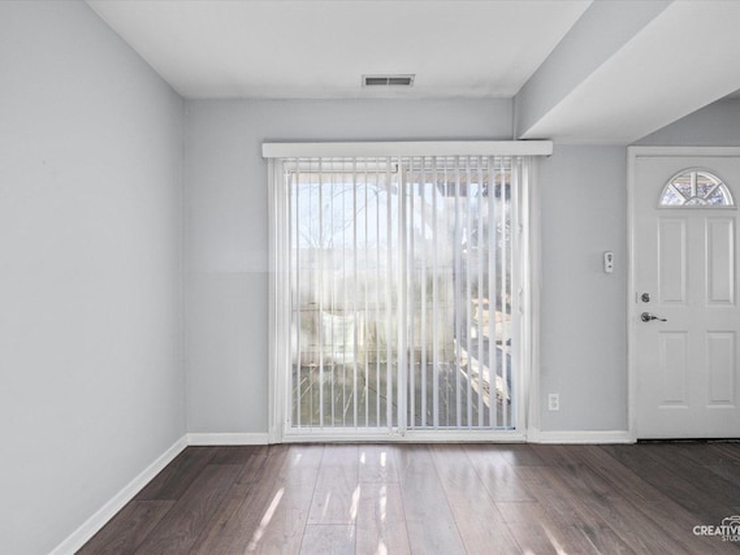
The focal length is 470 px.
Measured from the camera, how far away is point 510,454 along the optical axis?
3.25 meters

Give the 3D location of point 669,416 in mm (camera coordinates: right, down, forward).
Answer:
(2248, 1045, 3479)

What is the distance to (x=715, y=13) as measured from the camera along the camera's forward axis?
5.64 feet

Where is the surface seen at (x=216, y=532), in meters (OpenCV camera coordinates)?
(-0.75, 1.25, 2.30)

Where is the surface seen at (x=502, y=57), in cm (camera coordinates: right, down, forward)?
(82, -136, 288)

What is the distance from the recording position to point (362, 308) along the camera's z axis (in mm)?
3511

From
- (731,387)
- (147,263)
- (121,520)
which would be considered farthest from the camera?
(731,387)

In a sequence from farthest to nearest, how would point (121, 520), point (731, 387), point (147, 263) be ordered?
point (731, 387), point (147, 263), point (121, 520)

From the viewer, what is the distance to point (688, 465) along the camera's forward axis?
304 centimetres

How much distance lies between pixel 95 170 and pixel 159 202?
2.44ft

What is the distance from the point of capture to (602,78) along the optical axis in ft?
7.63

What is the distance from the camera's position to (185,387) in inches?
138

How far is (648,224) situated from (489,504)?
2372 millimetres

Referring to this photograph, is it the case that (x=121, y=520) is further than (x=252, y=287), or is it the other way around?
(x=252, y=287)

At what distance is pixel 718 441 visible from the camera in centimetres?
346

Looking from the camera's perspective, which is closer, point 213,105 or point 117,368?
point 117,368

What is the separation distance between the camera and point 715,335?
137 inches

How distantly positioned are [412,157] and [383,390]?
1.76 metres

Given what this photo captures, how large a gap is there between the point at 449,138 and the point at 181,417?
2867 millimetres

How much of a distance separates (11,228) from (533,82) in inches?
118

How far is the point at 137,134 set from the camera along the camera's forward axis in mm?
2791

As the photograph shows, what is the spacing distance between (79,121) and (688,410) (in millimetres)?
4328

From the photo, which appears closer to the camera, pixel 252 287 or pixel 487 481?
pixel 487 481
